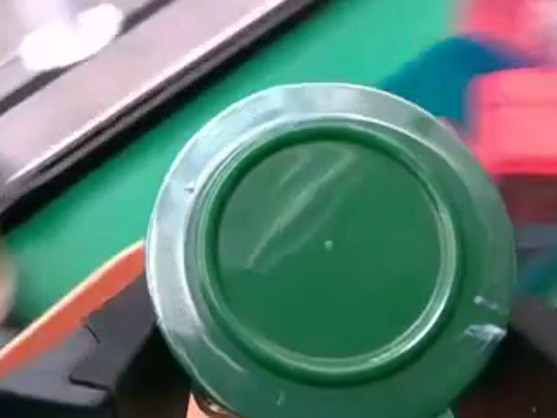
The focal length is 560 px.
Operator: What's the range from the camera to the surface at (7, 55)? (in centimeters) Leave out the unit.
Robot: 210.8
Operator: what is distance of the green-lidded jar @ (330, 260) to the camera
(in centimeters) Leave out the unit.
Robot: 7.2
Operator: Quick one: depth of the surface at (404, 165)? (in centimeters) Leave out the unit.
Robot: 7.4
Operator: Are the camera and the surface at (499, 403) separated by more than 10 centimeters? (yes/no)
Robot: no
